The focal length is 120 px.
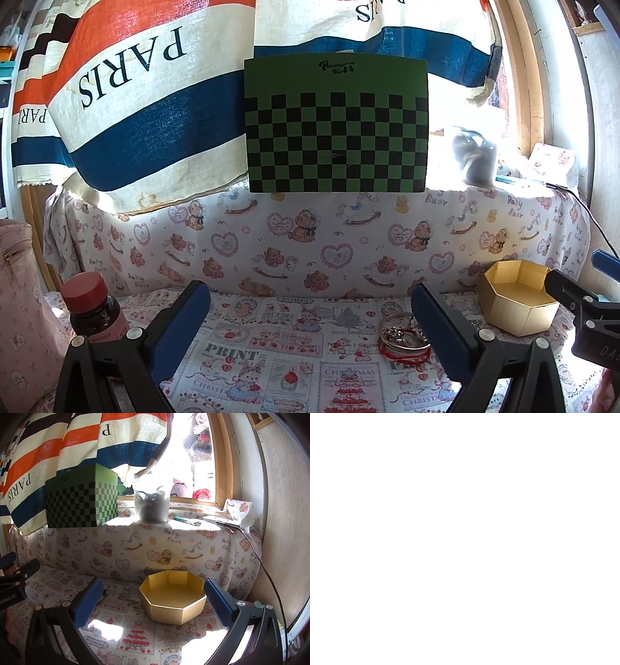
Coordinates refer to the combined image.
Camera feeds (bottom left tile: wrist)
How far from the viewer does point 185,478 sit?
0.400 meters

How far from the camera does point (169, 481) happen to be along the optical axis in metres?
0.225

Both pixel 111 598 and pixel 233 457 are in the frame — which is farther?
pixel 233 457

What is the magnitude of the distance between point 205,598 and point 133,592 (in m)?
0.154

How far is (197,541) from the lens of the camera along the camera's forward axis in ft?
0.747

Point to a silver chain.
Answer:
(128, 599)

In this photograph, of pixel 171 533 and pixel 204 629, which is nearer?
pixel 204 629

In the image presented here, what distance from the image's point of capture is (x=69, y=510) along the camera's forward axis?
20.3 centimetres

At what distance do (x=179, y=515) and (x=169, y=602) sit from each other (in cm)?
22.5

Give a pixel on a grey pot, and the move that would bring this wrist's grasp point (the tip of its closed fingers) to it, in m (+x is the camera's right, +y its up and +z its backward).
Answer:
(152, 504), offset (-0.005, 0.116, -0.103)

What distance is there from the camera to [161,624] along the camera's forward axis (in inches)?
6.40

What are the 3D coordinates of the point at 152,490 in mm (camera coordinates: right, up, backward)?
(-4, 106, -219)

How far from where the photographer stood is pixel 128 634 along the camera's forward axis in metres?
0.142

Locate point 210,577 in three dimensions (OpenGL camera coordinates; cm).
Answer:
(13.6, -8.1, -25.8)

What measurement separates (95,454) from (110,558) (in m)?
0.296

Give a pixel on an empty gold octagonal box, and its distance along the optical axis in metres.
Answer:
(172, 599), 0.217 metres

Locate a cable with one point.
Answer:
(260, 561)

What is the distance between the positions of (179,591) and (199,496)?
0.409 meters

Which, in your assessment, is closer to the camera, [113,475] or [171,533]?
[171,533]

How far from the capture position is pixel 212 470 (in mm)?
341

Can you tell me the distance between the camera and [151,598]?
223mm
